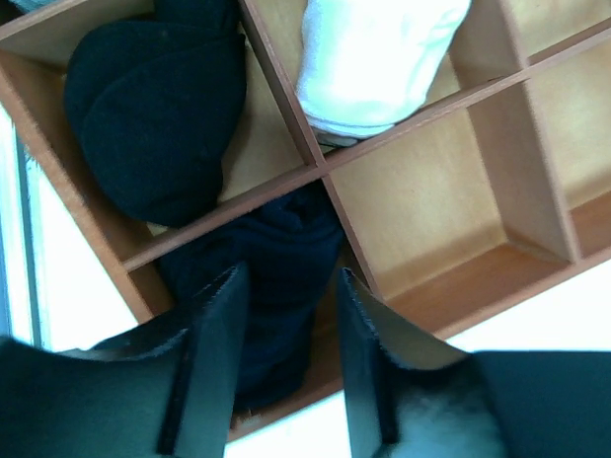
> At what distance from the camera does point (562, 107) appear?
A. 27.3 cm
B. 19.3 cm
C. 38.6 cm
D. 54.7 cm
B. 19.3 cm
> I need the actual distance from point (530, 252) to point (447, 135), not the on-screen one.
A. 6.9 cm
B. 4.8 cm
A. 6.9 cm
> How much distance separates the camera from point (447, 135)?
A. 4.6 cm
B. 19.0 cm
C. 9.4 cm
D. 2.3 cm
B. 19.0 cm
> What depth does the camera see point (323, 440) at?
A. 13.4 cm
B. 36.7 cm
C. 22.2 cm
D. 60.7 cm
C. 22.2 cm
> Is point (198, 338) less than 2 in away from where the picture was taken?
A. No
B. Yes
A. No
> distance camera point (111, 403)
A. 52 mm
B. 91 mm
A. 52 mm
